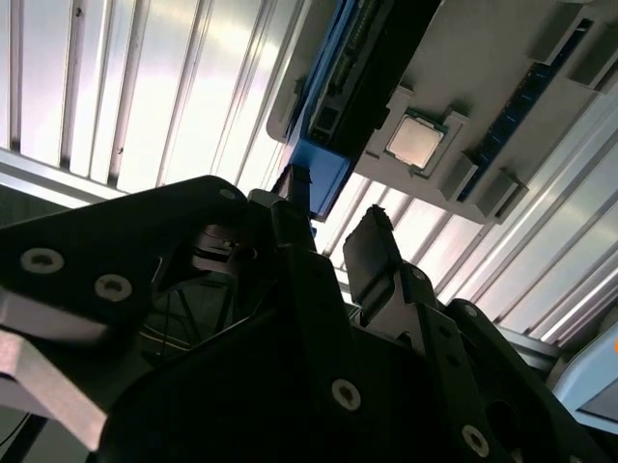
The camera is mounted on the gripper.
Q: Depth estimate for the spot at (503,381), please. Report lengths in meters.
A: 0.097m
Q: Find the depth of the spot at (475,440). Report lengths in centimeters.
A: 6.6cm
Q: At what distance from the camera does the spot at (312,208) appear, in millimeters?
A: 150mm
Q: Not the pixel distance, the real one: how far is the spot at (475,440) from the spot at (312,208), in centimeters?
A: 9.9cm
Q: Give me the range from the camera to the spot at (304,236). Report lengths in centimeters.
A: 10.5cm
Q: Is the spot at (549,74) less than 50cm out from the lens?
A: yes
